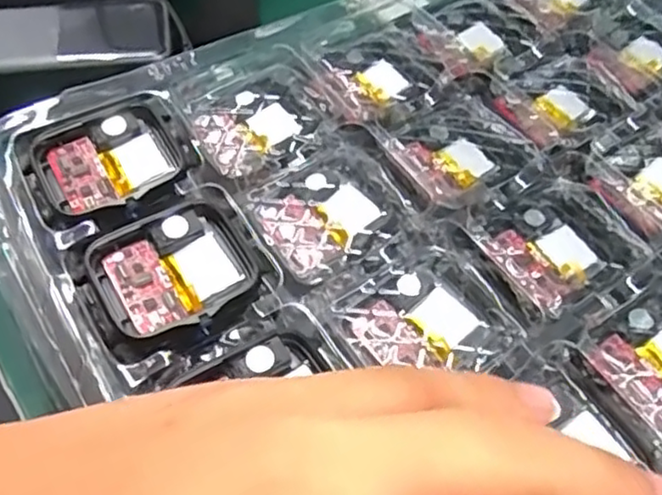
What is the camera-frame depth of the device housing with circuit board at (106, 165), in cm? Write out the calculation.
Opposite edges: (38, 180), (175, 130)
Actual size across the view ≈ 4.7 cm
Size in the image = √((175 - 38)² + (180 - 130)²) = 146 px
Focal length ≈ 670 px
Depth = focal length × actual size / size in the image = 670 × 4.7 / 146 = 21.6 cm
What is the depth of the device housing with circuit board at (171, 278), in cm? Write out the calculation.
Opposite edges: (102, 304), (245, 241)
Actual size across the view ≈ 4.5 cm
Size in the image = √((245 - 102)² + (304 - 241)²) = 156 px
Depth = focal length × actual size / size in the image = 670 × 4.5 / 156 = 19.3 cm
